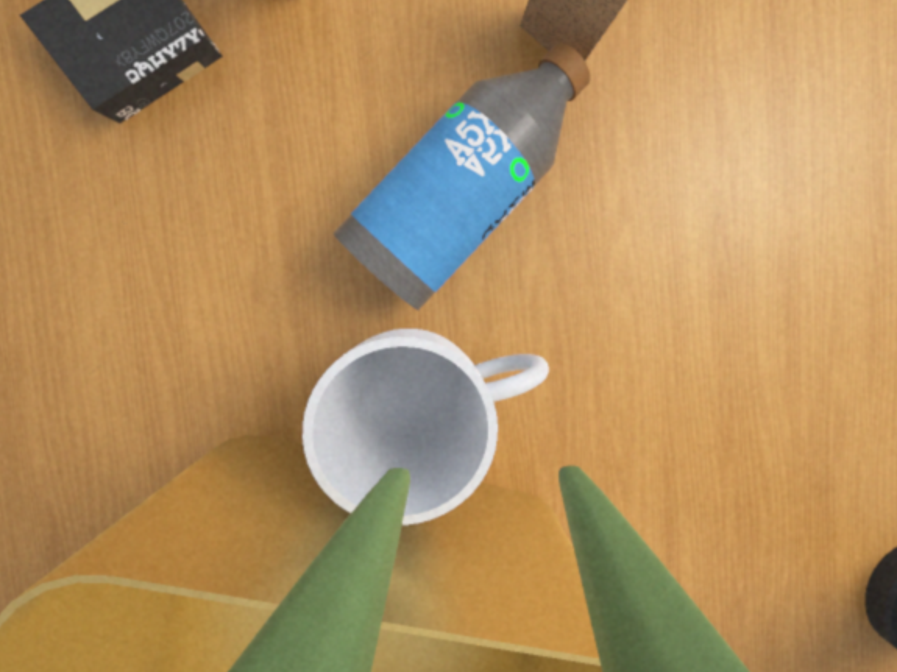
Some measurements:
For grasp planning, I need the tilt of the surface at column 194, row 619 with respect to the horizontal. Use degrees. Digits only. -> 0
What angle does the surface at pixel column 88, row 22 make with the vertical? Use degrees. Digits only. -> 90
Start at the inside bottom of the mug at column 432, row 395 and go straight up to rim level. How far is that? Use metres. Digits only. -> 0.099
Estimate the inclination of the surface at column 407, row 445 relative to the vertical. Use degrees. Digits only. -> 10
